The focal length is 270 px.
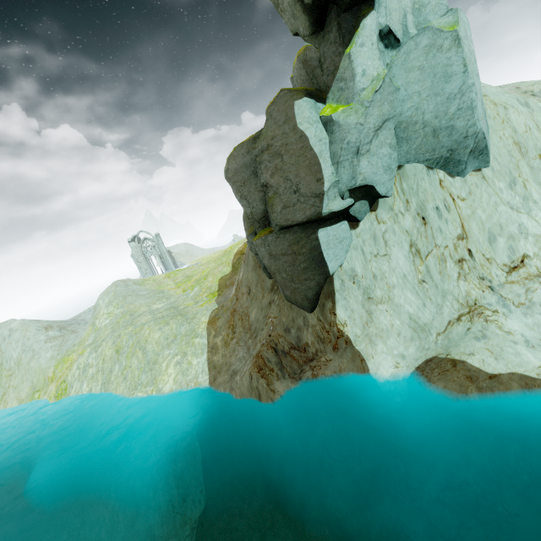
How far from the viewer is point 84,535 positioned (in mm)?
18188

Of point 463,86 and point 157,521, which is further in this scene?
point 157,521

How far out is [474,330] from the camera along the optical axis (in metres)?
11.4

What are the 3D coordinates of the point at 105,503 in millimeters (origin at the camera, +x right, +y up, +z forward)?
(-11064, -15591, 18109)

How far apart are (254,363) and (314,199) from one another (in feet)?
31.1

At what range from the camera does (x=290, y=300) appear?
16.2 metres

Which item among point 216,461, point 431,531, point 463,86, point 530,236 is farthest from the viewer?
point 216,461

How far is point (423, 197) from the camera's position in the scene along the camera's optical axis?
1292 cm

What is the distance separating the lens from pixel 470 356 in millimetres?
10922

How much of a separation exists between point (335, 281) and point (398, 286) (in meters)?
3.26

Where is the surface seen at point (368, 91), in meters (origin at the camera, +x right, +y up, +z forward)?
(4.11, 7.47, 11.30)

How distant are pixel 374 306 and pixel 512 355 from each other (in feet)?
18.4

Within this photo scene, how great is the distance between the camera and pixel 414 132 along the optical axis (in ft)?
40.0

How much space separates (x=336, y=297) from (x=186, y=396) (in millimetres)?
12511

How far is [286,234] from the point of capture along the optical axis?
14.5 m

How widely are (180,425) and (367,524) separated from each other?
1198cm

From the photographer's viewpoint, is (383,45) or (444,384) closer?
(444,384)

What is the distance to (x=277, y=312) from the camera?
659 inches

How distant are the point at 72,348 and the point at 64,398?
20.9 feet

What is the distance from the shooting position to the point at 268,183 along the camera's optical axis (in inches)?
559

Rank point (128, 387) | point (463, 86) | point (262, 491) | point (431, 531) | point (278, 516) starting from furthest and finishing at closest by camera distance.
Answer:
point (128, 387)
point (262, 491)
point (278, 516)
point (463, 86)
point (431, 531)

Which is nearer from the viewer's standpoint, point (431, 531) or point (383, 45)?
point (431, 531)

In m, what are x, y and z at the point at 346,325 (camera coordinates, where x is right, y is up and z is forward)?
(4.19, -3.07, 14.98)
